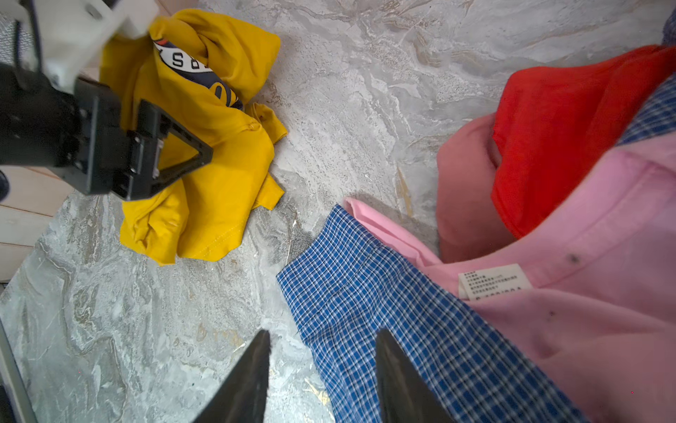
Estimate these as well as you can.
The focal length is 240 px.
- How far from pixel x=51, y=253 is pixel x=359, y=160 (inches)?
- 19.8 inches
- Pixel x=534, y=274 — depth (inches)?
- Around 4.9 inches.
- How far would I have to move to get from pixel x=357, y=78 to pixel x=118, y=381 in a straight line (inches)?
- Around 16.6 inches, point to point.
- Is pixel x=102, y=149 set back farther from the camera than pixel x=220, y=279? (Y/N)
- N
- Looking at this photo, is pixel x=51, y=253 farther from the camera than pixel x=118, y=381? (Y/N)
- Y
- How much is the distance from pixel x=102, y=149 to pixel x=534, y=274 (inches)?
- 10.3 inches
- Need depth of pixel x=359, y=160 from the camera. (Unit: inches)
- The camera is 9.6 inches from pixel x=359, y=160.
